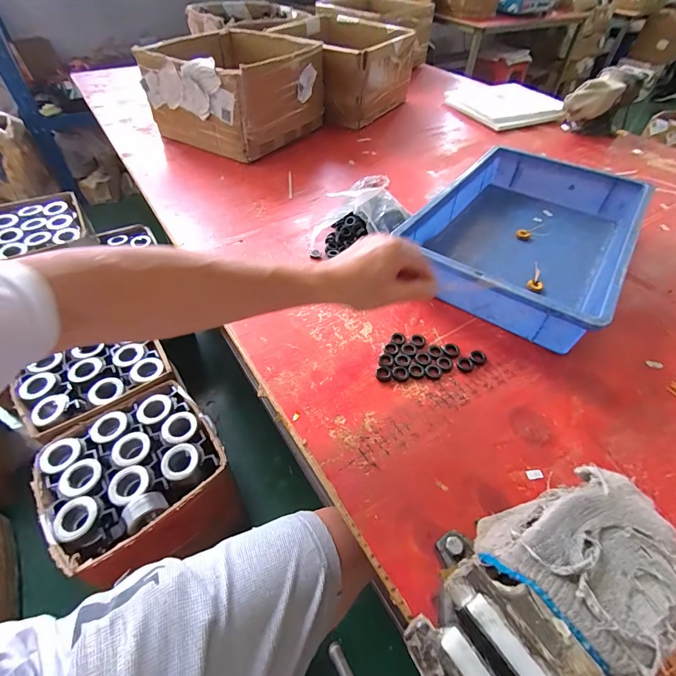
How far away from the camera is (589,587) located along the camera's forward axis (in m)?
0.21

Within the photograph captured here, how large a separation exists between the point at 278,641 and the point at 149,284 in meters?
0.40

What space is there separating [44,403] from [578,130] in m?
1.59

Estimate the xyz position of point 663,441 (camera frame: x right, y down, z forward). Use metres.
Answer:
(0.364, 0.116, 0.402)

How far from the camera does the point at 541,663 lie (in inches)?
7.10

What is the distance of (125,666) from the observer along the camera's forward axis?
1.068 feet

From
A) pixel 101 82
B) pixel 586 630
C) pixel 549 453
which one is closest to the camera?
pixel 586 630

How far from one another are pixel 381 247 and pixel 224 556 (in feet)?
1.30

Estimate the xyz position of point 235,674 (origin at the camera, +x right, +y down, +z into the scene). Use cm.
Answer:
(-10.3, 33.7, 36.2)

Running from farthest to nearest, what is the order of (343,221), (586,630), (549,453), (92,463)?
(92,463) → (343,221) → (549,453) → (586,630)

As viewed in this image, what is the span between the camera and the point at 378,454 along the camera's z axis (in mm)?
383

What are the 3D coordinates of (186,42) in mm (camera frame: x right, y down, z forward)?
(-390, -762, 929)

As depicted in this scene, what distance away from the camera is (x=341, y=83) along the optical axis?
0.90 metres

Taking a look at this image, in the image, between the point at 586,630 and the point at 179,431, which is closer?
the point at 586,630

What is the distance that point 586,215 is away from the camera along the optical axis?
0.70 meters

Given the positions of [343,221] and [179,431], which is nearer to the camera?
[343,221]

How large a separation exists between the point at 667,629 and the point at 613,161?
105.2 cm

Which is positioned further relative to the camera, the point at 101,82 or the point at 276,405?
the point at 101,82

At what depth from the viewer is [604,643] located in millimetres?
194

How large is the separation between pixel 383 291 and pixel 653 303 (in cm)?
46.4

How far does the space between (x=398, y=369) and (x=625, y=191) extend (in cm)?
59.1

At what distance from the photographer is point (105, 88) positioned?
126.6cm

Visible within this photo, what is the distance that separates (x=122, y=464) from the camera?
792 mm
